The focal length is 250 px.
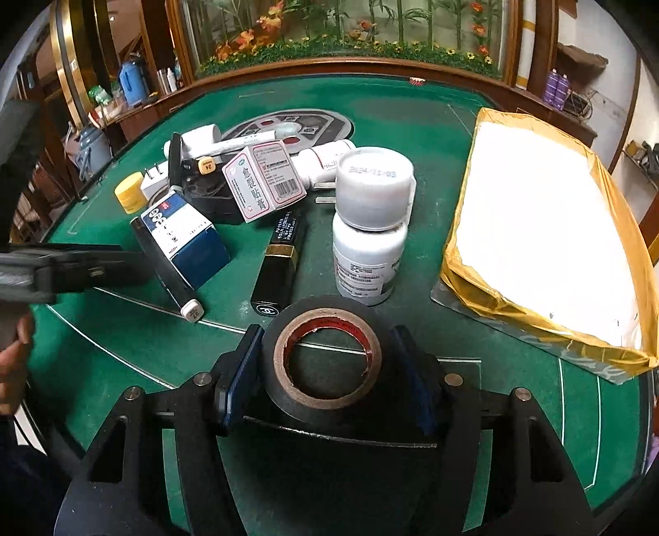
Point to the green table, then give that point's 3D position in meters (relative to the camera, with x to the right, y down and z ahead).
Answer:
[123, 330], at (-0.148, 0.044, 0.138)

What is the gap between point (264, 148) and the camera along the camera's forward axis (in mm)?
151

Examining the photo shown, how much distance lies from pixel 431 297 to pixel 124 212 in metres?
0.330

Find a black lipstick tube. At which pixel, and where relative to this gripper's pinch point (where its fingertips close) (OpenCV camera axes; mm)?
[278,264], offset (-29, -40, 17)

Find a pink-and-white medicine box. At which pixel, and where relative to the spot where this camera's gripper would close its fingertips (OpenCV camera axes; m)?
(263, 181), offset (-0.040, -0.091, 0.019)

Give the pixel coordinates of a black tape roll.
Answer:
(325, 330)

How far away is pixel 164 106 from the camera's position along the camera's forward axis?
3.500 ft

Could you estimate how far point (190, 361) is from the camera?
0.125m

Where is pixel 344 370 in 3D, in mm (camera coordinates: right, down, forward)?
(8, 47, 112)

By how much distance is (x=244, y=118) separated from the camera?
0.353 m

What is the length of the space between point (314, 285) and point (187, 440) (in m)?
0.113

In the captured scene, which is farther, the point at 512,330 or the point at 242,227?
the point at 242,227

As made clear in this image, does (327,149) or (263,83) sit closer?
(327,149)

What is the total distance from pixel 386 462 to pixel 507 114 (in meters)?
0.378

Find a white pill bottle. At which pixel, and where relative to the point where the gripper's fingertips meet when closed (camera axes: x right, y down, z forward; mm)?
(370, 230), offset (17, -52, -29)

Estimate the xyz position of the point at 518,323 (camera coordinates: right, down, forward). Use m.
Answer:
(0.103, 0.028, 0.106)

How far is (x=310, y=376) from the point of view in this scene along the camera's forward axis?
0.359ft

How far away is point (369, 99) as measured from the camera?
369mm

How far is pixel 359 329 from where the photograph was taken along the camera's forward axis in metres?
0.107

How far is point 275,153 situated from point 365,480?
7.65 inches

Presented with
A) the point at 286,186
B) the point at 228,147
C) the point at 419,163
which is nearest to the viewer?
the point at 286,186

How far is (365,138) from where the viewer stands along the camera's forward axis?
0.871ft
